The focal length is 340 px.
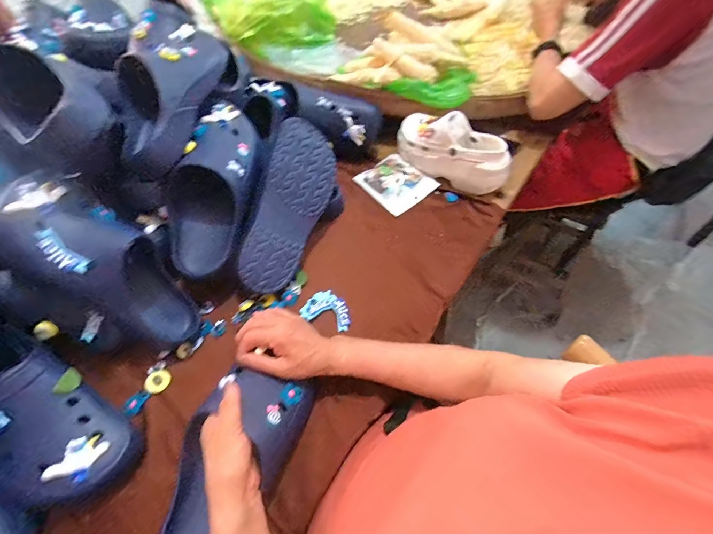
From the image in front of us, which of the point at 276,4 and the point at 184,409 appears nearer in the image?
the point at 184,409

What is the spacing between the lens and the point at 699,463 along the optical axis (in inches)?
7.22

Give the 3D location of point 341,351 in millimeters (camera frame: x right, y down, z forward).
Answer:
(-19, 106, 430)

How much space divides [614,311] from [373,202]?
1110 mm

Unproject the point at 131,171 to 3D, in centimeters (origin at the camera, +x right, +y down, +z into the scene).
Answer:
(-33.4, -14.3, 50.8)

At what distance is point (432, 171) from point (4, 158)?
67.9 cm

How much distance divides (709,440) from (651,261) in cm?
158.7

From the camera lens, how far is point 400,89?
2.309 ft

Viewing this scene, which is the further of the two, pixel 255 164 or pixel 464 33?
pixel 464 33

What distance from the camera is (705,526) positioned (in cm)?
15.8

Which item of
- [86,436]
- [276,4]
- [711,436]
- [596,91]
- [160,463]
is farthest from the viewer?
[276,4]

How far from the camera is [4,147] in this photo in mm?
448

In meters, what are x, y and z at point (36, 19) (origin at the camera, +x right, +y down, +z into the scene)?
(-0.704, -0.545, 0.750)

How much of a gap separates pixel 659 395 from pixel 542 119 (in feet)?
2.568

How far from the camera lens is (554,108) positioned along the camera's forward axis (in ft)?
2.469

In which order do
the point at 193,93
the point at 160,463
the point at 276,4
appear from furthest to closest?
the point at 276,4 > the point at 193,93 > the point at 160,463

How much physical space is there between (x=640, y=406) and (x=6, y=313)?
665 millimetres

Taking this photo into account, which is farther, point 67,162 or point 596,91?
point 596,91

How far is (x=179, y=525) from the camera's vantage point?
35.7cm

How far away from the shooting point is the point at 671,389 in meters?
0.216

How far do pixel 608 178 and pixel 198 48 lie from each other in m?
0.885

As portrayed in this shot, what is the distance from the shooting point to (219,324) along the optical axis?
0.527 metres

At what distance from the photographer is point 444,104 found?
700 mm
